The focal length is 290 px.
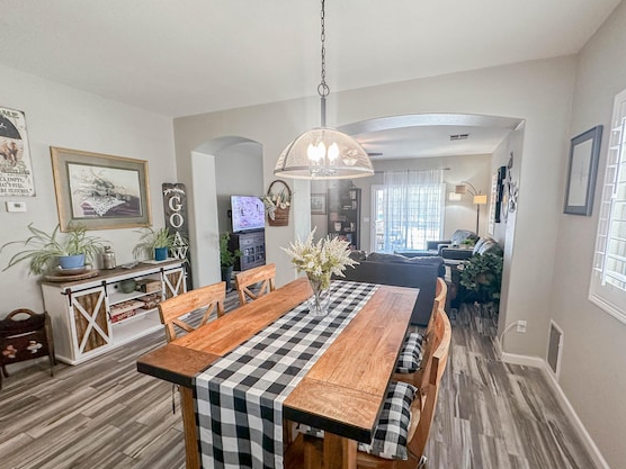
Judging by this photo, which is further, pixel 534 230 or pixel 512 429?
pixel 534 230

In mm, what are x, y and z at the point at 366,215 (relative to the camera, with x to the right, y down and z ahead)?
(1401, -473, 7533)

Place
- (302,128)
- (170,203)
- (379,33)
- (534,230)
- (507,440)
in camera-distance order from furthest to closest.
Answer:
(170,203)
(302,128)
(534,230)
(379,33)
(507,440)

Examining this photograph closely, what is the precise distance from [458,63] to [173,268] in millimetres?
3588

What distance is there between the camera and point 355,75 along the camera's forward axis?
269 centimetres

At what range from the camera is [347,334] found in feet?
4.75

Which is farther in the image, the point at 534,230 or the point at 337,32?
the point at 534,230

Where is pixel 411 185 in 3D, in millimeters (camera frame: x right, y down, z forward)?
(2379, -1168, 6977)

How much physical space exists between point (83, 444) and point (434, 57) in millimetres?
3588

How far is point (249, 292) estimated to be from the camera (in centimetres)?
227

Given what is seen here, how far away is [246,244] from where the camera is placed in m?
5.66

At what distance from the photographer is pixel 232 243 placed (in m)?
5.56

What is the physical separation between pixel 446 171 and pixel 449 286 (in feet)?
12.6

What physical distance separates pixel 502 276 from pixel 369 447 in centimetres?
261

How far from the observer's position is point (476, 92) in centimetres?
250

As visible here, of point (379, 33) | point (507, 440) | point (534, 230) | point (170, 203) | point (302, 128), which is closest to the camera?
point (507, 440)

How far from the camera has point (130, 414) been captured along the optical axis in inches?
81.5

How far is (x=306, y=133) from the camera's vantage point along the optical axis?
174 centimetres

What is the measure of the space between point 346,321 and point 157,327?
9.11 feet

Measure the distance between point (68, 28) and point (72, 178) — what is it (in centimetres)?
150

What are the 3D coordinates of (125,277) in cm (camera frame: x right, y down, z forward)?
(-189, 45, 310)

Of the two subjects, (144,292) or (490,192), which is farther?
(490,192)

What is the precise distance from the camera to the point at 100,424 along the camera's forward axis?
78.1 inches
